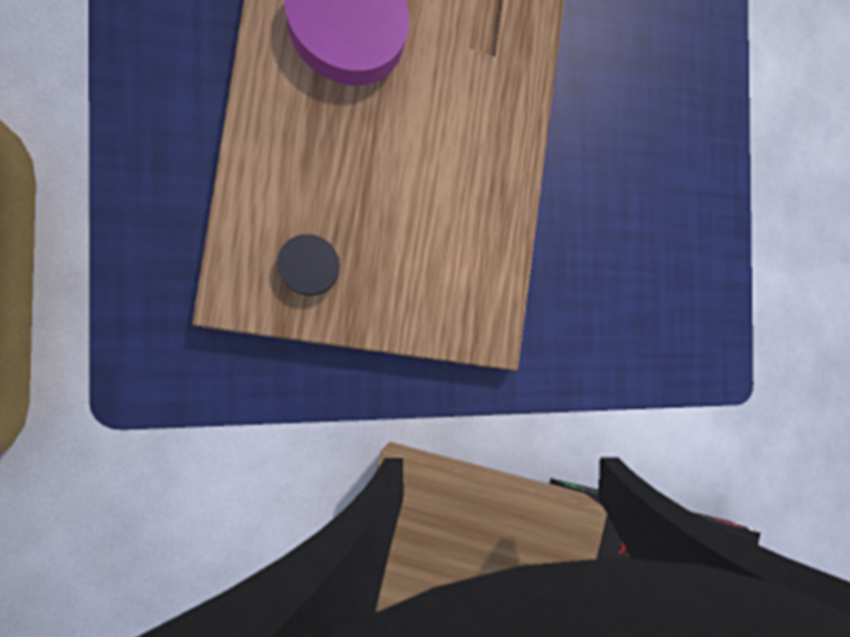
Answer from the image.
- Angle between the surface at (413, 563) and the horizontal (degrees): 13
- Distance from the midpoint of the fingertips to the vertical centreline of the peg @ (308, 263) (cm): 9
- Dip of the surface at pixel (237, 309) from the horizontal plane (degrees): 0
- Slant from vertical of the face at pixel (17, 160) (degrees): 0
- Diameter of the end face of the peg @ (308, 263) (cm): 2
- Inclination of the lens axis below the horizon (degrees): 79
